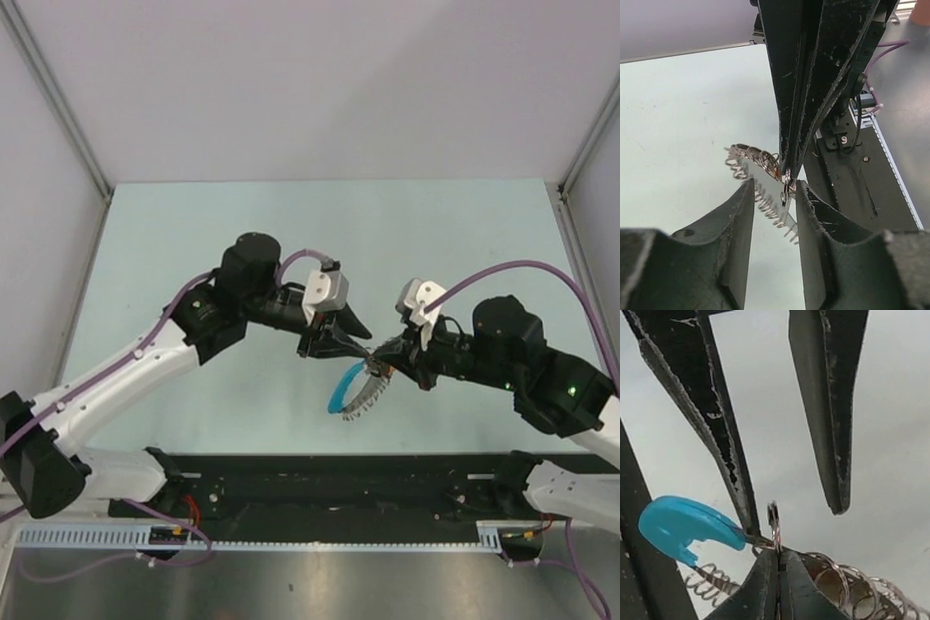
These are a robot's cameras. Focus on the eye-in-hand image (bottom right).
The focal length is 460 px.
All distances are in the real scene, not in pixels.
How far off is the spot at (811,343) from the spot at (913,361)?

About 42.0cm.

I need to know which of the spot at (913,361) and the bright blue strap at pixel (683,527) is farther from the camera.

The spot at (913,361).

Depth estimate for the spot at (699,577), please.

About 41.8cm.

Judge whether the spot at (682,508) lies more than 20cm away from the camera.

Nope.

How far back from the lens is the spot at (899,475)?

About 45.7cm.

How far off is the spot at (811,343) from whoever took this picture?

About 13.2cm.

